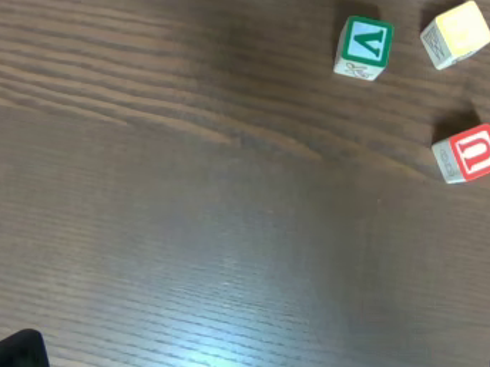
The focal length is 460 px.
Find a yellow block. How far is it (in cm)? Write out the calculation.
Position in the image: (460, 22)
Edge pixels: (454, 9), (474, 50)
Apparent size = √((474 - 454)² + (50 - 9)²) = 46 px
Physical size ≈ 3.0 cm
Depth = focal length × physical size / apparent size = 460 × 3.0 / 46 = 30.0 cm
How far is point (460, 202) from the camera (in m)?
0.327
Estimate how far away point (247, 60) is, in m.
0.327
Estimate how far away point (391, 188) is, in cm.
32.6
